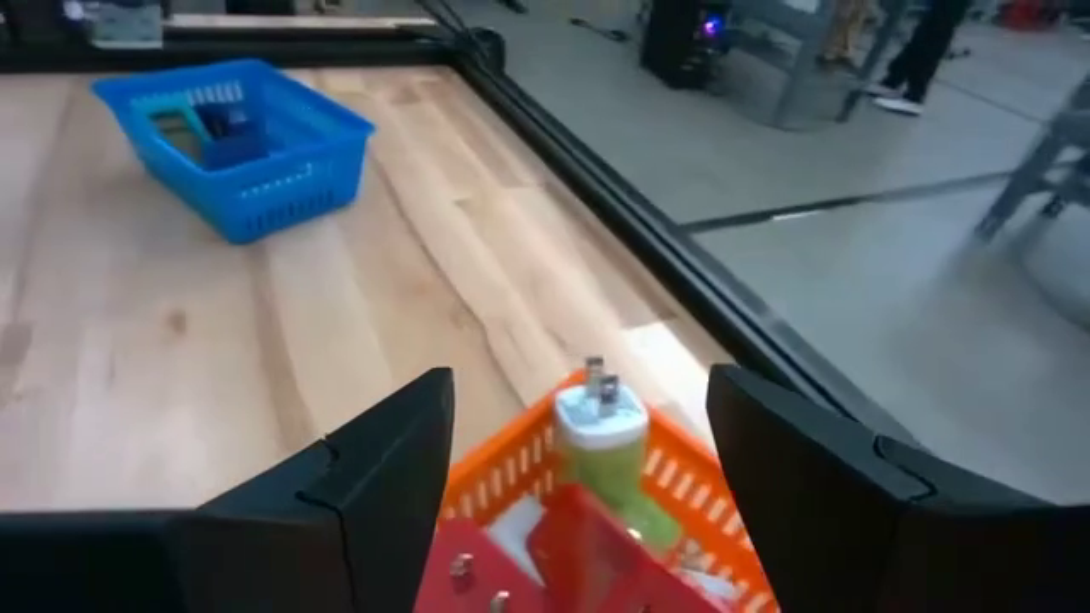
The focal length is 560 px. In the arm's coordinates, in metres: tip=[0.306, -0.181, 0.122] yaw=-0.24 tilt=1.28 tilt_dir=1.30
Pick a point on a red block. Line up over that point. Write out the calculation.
Red block: at (571, 544)
Going straight down, the gripper lands at: (553, 584)
Offset right in the picture ~ 0.005 m
Offset up in the picture ~ 0.012 m
Picture right, in the arm's axes = (cos(yaw), sin(yaw)) = (cos(-0.24), sin(-0.24)) = (0.971, -0.238)
Picture up, in the arm's axes = (-sin(yaw), cos(yaw)) = (0.238, 0.971)
Move = offset right * picture right + offset up * picture up = 0.005 * (0.971, -0.238) + 0.012 * (0.238, 0.971) = (0.008, 0.010) m
Target = tip + move = (0.306, -0.181) + (0.008, 0.010) = (0.314, -0.171) m
Length of the move = sqrt(0.008**2 + 0.010**2) = 0.013 m
Lined up to begin with (within 0.02 m)? 0.013 < 0.02, so yes
